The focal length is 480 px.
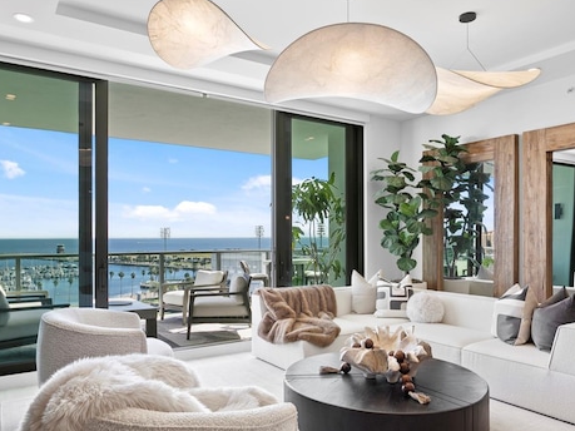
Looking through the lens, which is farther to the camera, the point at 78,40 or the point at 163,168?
the point at 163,168

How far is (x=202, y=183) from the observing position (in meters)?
8.17

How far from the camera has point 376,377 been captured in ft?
9.69

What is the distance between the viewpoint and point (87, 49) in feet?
13.2

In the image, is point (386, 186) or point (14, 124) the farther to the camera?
point (386, 186)

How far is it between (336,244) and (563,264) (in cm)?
245

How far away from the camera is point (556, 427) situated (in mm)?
2966

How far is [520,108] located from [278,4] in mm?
2992

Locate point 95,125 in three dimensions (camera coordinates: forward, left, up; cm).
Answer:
(435, 171, 80)

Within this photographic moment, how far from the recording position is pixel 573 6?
3499mm

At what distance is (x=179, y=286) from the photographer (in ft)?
19.7

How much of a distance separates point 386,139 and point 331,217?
1.32 m

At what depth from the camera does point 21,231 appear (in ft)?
13.2

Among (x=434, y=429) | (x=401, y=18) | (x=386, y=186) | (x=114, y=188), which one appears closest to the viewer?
(x=434, y=429)

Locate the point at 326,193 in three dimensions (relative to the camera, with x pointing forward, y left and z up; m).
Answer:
(5.90, -0.47, 0.26)

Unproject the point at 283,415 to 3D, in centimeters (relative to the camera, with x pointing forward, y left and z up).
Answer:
(135, 1, -56)

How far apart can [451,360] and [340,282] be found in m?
2.32

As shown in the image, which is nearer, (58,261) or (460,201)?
(58,261)

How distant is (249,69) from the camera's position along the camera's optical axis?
444 centimetres

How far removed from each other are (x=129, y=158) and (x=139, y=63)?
359 centimetres

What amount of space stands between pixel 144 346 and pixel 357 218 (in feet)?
12.4

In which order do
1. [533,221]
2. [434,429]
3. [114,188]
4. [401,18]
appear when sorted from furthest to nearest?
[114,188] → [533,221] → [401,18] → [434,429]

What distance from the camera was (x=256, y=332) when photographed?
15.7 ft
